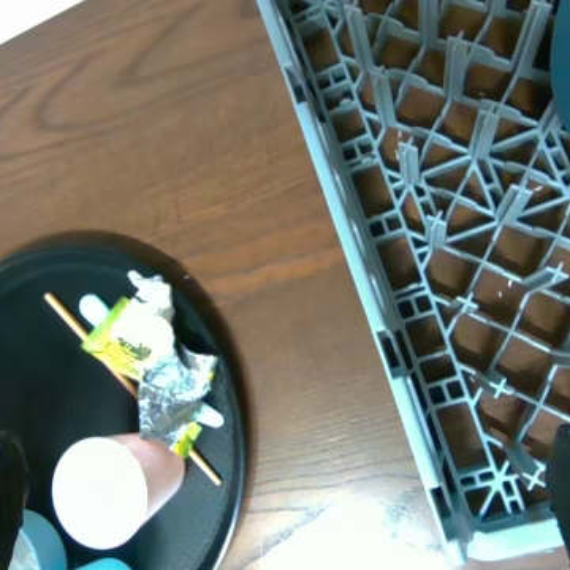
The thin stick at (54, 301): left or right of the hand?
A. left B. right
A
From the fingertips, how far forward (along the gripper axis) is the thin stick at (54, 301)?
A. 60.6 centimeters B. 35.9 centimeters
B
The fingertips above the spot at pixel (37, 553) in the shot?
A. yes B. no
A
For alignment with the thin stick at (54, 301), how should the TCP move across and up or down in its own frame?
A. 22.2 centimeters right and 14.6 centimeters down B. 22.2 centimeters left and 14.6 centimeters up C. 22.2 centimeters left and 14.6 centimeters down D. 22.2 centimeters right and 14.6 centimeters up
C
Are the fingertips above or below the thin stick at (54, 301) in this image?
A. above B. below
B
